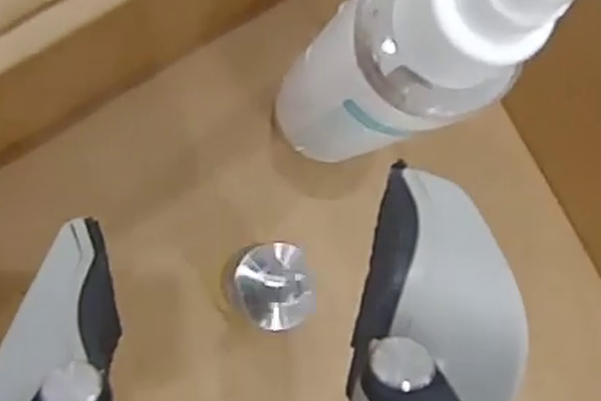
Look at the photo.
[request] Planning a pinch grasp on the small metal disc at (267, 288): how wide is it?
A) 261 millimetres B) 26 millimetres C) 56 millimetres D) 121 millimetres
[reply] B
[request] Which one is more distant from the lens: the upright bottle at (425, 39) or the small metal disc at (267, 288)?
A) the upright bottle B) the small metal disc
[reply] B
